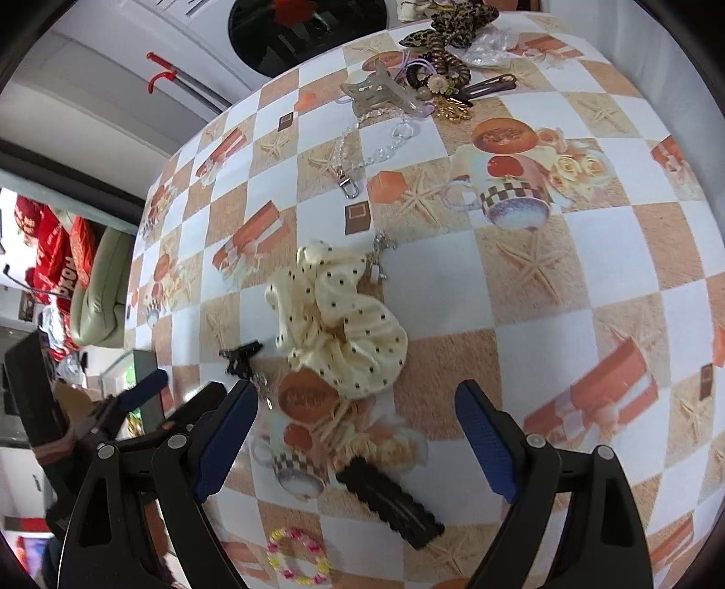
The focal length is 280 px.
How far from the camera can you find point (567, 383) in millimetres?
124

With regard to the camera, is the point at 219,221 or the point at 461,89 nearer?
the point at 461,89

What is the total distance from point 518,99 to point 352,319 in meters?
0.232

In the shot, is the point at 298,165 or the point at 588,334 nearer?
the point at 588,334

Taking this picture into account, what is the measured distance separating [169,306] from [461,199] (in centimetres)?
34.0

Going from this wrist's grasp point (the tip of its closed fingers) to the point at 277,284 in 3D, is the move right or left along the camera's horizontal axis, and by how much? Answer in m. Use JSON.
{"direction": "left", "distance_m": 0.046}

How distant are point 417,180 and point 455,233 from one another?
0.169 ft

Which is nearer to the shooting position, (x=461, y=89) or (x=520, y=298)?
(x=520, y=298)

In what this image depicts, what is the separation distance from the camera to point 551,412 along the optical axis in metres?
0.125

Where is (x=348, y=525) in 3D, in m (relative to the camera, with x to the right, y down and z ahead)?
(-0.005, 0.160, 0.161)

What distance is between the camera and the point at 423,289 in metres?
0.171

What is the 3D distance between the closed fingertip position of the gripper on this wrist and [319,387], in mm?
68

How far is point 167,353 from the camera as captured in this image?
28.4cm

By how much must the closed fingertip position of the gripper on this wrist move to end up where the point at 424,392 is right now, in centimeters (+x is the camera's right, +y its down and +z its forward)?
(4.0, 1.4, 3.1)

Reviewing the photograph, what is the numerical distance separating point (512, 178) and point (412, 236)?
0.085 m

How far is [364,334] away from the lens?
15.8cm

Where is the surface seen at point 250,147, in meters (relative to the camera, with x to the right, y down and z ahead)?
(-0.126, -0.195, 0.277)

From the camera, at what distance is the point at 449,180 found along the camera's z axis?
0.174 m

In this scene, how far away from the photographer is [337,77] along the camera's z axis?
0.240 meters

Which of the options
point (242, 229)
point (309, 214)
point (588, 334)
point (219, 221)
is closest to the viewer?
point (588, 334)

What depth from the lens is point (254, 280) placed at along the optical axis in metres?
0.233

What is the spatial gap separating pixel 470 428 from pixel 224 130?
17.73 inches

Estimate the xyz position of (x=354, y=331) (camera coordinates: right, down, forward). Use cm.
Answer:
(-0.1, 1.3, 16.0)

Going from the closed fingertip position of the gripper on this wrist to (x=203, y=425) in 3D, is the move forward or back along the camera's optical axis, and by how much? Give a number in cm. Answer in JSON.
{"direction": "back", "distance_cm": 5.0}

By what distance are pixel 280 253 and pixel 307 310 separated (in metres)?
0.087

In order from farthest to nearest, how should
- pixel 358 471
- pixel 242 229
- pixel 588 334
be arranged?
pixel 242 229
pixel 358 471
pixel 588 334

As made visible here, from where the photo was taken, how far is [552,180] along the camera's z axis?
5.59 inches
